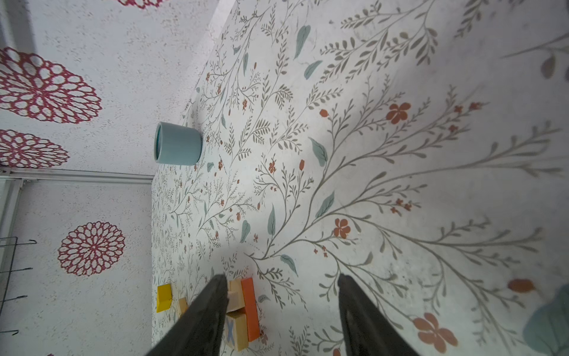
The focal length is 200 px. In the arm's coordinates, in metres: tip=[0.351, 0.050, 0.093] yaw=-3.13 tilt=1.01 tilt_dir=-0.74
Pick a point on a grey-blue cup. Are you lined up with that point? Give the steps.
Grey-blue cup: pixel (176, 140)
Going straight down, the gripper lands at: (364, 257)
Error right in the image: about -0.329 m
Error up in the image: about 0.152 m
Image right, in the arm's axes = (cos(yaw), sin(yaw)) = (cos(-3.13), sin(-3.13)) = (-1.000, -0.012)
Image up, in the arm's axes = (-sin(yaw), cos(yaw)) = (0.012, -1.000)
Move = error right * image right + error up * image up = -0.329 * (-1.000, -0.012) + 0.152 * (0.012, -1.000) = (0.331, -0.148) m
Goal = tip + move = (0.351, 0.050) + (0.331, -0.148) = (0.682, -0.098) m
Distance to move = sqrt(0.331^2 + (-0.148)^2) = 0.363 m
Lined up (within 0.02 m)? 0.363 >= 0.02, so no
